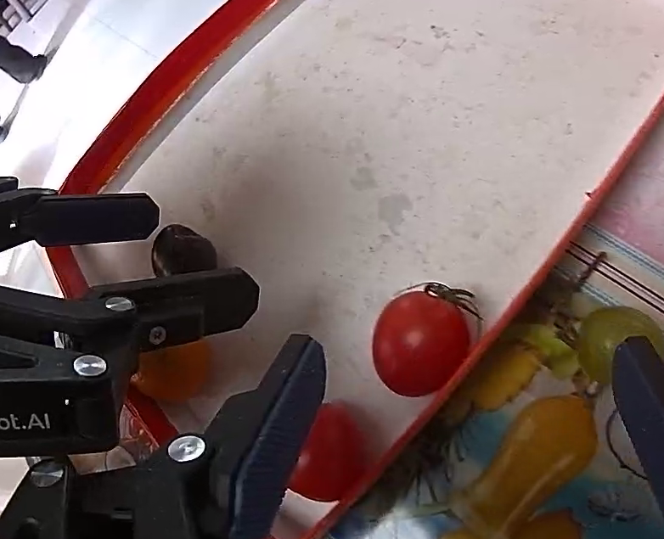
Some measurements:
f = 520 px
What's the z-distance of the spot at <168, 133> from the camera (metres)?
It's roughly 0.265 metres from the lens.

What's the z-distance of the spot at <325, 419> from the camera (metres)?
It's roughly 0.163 metres from the lens.

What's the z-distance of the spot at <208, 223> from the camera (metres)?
It's roughly 0.233 metres from the lens.

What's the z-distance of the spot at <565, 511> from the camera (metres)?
It's roughly 0.144 metres from the lens.

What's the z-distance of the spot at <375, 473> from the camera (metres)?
It's roughly 0.147 metres from the lens.

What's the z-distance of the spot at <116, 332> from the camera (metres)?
It's roughly 0.116 metres from the lens.

